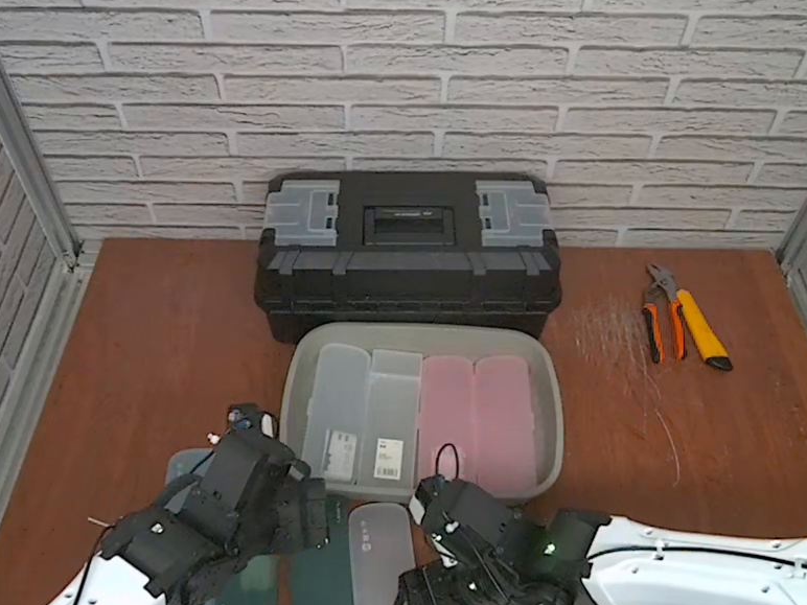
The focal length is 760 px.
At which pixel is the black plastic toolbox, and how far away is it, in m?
(349, 248), 0.987 m
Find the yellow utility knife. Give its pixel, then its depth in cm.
(714, 354), 109.0 cm
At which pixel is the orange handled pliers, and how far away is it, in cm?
(665, 285), 118.2 cm
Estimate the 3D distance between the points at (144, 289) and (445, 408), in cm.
51.7
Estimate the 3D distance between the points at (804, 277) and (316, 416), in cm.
84.6
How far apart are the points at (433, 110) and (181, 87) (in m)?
0.351
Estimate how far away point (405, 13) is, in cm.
96.3
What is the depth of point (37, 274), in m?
1.196
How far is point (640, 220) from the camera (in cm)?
123.7
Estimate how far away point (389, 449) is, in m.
0.965
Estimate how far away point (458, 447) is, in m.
0.979
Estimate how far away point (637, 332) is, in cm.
113.3
